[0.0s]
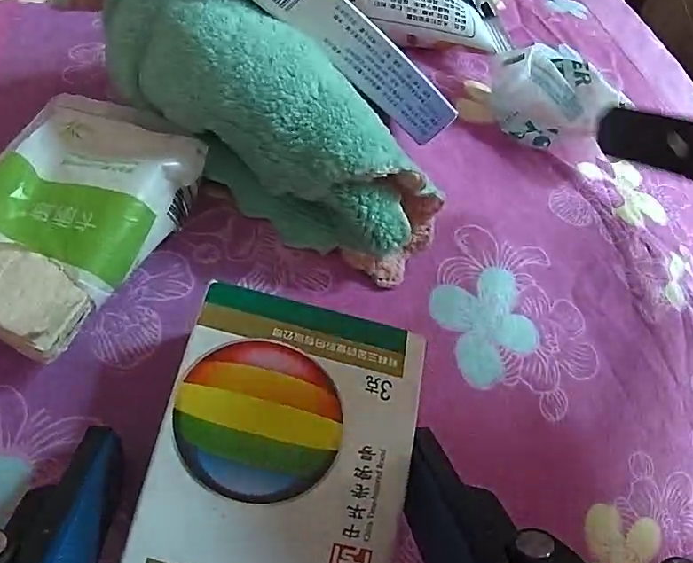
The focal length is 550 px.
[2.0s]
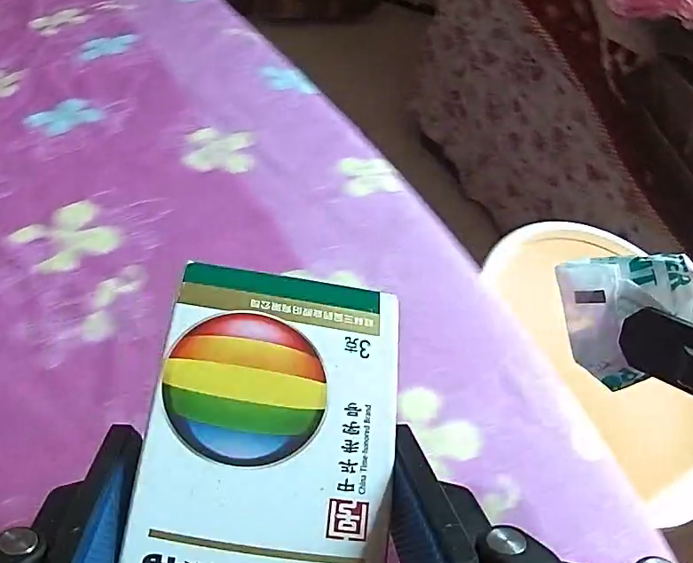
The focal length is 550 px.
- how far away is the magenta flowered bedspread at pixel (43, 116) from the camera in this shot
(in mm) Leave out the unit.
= 271
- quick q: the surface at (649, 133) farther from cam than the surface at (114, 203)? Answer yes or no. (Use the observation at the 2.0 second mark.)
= yes
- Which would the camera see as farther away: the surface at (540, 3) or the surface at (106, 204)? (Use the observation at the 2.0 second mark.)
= surface at (540, 3)
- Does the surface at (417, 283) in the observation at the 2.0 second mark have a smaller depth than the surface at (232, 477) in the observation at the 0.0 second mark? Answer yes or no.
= no
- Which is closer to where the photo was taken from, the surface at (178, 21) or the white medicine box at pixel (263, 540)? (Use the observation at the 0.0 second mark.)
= white medicine box at pixel (263, 540)
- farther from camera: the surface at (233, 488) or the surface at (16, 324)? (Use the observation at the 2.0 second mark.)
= surface at (16, 324)
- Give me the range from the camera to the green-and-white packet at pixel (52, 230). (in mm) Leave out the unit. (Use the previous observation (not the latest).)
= 122
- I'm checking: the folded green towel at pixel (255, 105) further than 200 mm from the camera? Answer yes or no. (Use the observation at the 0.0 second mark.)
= no
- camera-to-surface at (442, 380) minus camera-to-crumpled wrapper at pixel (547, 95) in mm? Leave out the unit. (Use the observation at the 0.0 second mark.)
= -51
